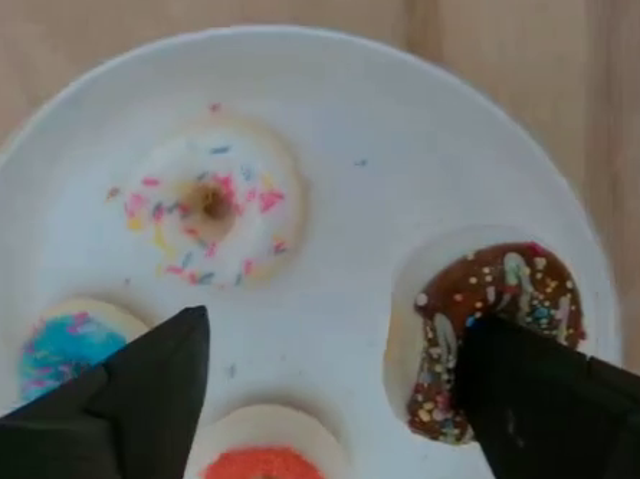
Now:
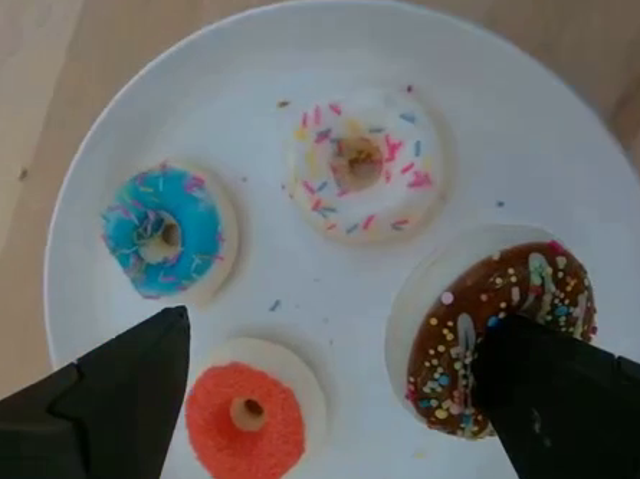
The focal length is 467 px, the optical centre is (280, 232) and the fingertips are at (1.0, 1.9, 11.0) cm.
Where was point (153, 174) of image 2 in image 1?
[38, 336]
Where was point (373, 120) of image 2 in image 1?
[192, 168]
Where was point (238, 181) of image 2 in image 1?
[123, 286]
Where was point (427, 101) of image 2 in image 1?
[239, 114]
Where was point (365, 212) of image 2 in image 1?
[239, 258]
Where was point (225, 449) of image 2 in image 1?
out of view
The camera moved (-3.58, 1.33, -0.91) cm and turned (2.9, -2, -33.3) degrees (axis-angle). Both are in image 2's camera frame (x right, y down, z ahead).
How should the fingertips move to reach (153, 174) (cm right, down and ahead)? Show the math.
In image 1: (38, 336)
Lens distortion: small
With the camera's turn undone = (38, 336) rotated by (-2.9, 2, 33.3) degrees = (33, 213)
Disparity in x = 33 - 153 = -120 px
Pixels from centre = 33 - 280 = -247 px
Depth = (focal length * move right - pixels from centre * move ahead) / disparity = (467 * (-3.58) - (-247) * (-0.91)) / (-120) = (-1671.86 - 224.77) / (-120) = -1896.63 / (-120) = 15.8 cm
Right of the camera = (x - centre x) * depth / focal length = (153 - 280) * 15.8 / 467 = -4.3 cm
Down from the camera = (y - centre y) * depth / focal length = (174 - 232) * 15.8 / 467 = -2.0 cm
From the fingertips = (right, down, depth) - fingertips = (-4.3, -2.0, 15.8) - (1.0, 1.9, 11.0) = (-5.3, -3.9, 4.8) cm
Between the fingers? no
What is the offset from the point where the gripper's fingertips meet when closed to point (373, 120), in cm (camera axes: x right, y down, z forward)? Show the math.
In image 1: (192, 168)
Lens distortion: small
With the camera's turn undone = (192, 168) rotated by (-2.9, 2, 33.3) degrees = (251, 158)
Disparity in x = 251 - 373 = -122 px
Pixels from centre = 251 - 280 = -29 px
Depth = (focal length * move right - pixels from centre * move ahead) / disparity = (467 * (-3.58) - (-29) * (-0.91)) / (-122) = (-1671.86 - 26.39) / (-122) = -1698.25 / (-122) = 13.9 cm
Right of the camera = (x - centre x) * depth / focal length = (373 - 280) * 13.9 / 467 = 2.8 cm
Down from the camera = (y - centre y) * depth / focal length = (120 - 232) * 13.9 / 467 = -3.3 cm
From the fingertips = (right, down, depth) - fingertips = (2.8, -3.3, 13.9) - (1.0, 1.9, 11.0) = (1.8, -5.2, 2.9) cm
Between the fingers? no
